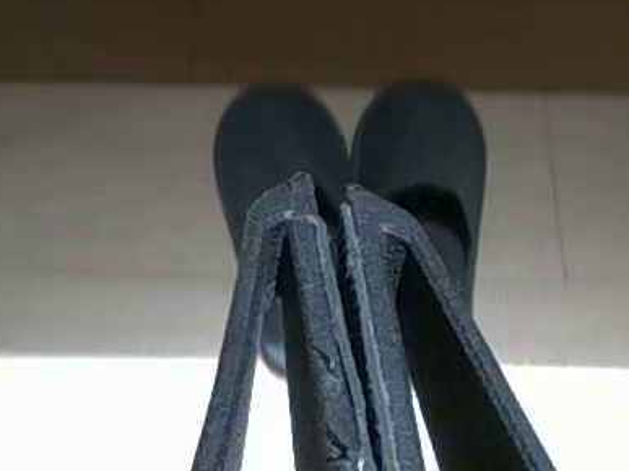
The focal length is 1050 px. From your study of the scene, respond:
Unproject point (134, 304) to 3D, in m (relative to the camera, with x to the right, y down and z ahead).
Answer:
(-0.143, 0.054, 0.811)

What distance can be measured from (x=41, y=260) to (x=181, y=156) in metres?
0.148

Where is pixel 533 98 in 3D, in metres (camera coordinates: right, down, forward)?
(0.187, -0.119, 0.924)

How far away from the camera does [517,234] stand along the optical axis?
85.6cm

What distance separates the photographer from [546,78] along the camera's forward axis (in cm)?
93.5

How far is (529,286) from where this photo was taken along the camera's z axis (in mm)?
832

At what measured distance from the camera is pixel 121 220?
0.850 m

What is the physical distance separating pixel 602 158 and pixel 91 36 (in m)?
0.460

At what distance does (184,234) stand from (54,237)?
0.347ft

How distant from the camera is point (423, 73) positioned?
93.4 cm

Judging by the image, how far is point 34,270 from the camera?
2.700 feet

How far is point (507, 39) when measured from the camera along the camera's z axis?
95.6cm

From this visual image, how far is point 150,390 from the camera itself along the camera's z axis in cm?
77.7

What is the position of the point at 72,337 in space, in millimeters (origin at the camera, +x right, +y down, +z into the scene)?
(-189, 78, 796)

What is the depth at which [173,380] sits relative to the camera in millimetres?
781
